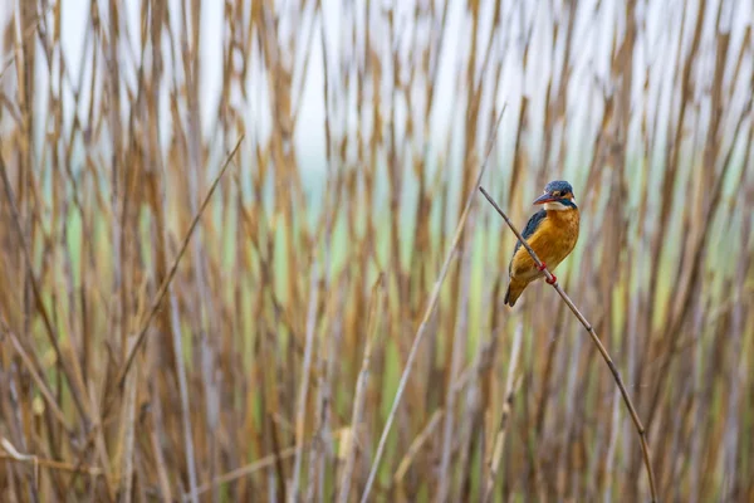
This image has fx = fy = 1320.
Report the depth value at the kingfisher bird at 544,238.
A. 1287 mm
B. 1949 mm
A
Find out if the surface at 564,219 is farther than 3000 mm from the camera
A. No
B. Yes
A
